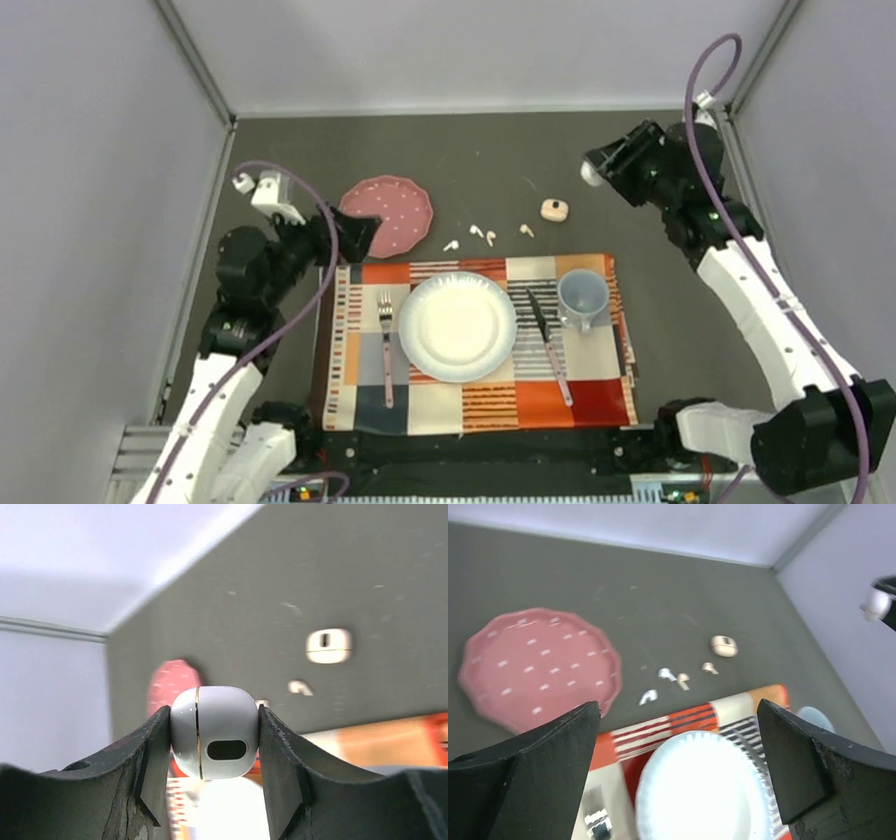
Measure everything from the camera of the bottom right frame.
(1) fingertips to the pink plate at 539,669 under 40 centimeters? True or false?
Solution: True.
